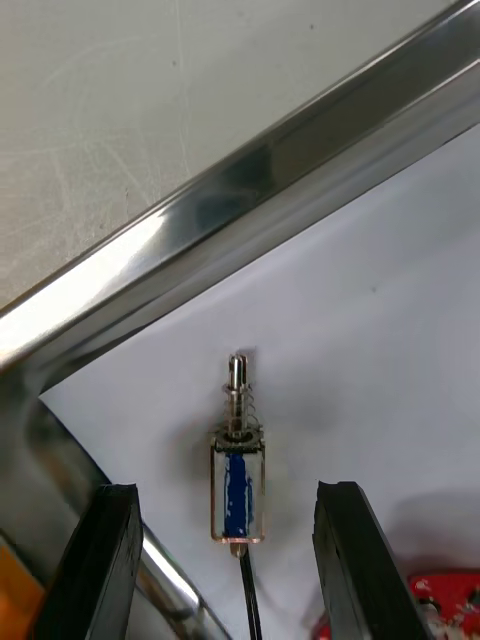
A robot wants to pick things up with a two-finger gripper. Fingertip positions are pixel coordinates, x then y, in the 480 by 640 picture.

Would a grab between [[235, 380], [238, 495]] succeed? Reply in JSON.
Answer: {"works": false, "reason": "too_narrow"}

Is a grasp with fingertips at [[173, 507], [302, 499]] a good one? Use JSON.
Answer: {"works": true}

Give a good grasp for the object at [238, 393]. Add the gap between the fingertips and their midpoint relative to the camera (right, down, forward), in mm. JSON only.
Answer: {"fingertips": [[175, 437], [299, 441]], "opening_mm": 38, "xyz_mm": [2, 39, 119]}

